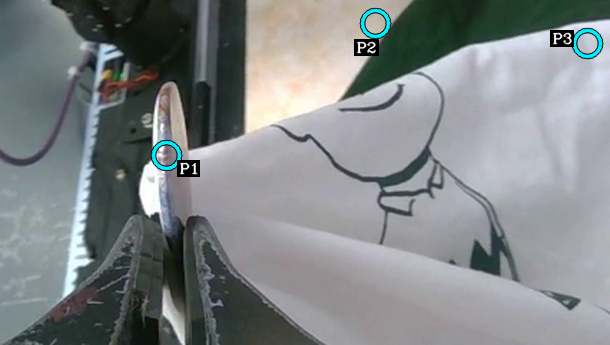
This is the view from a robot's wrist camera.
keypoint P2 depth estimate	49.2 centimetres
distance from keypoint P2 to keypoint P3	16.3 centimetres
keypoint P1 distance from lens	13.8 centimetres
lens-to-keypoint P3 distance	37.2 centimetres
